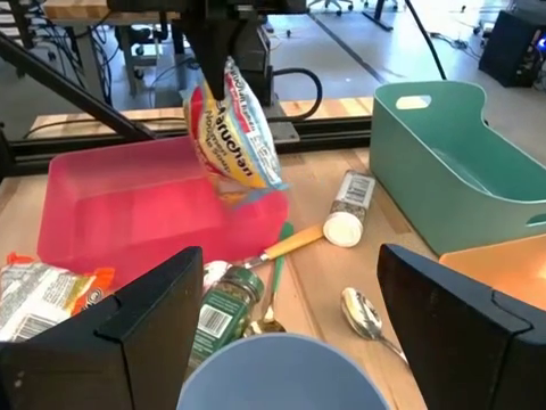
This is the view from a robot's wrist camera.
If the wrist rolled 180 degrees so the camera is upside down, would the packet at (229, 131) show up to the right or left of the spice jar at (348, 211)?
right
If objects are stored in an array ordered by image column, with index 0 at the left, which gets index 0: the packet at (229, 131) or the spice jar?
the packet
